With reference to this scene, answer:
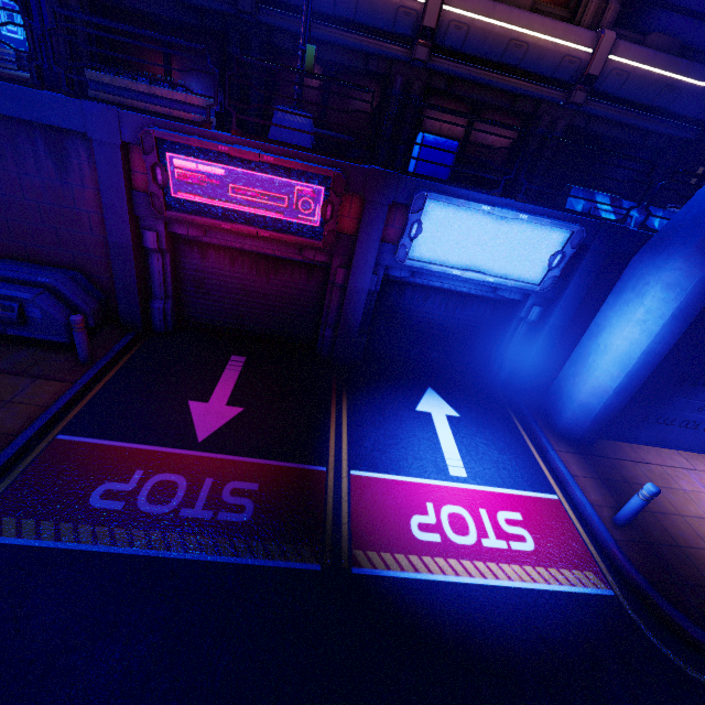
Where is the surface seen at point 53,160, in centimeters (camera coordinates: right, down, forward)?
(-601, -386, 708)

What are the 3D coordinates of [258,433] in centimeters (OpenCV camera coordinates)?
(-188, 161, 702)

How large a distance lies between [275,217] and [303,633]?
7.07 m

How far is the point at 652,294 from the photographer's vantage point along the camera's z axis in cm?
682

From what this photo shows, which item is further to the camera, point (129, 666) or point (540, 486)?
point (540, 486)

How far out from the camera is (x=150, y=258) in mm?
8344

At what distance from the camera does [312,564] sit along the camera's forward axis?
515 centimetres

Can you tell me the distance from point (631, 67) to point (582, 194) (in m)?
5.88

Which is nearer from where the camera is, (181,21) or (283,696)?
(283,696)

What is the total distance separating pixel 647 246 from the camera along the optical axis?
7176mm

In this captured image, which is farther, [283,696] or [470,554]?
[470,554]

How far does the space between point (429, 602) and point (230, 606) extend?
2725 mm

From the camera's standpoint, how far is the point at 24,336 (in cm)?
731

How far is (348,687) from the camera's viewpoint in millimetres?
4086

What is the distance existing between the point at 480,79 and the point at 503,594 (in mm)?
13298

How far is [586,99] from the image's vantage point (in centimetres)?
1105

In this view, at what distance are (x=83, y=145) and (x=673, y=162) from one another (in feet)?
57.7

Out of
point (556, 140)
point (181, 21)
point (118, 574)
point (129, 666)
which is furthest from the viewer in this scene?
point (181, 21)

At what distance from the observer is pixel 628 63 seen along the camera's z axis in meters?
10.4

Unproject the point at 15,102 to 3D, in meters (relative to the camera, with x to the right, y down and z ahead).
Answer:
(-6.06, -4.49, 6.34)

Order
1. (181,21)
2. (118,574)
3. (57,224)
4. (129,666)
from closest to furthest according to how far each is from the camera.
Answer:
1. (129,666)
2. (118,574)
3. (57,224)
4. (181,21)

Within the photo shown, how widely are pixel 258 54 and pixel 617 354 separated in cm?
1272

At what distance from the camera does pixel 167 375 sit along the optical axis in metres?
7.91
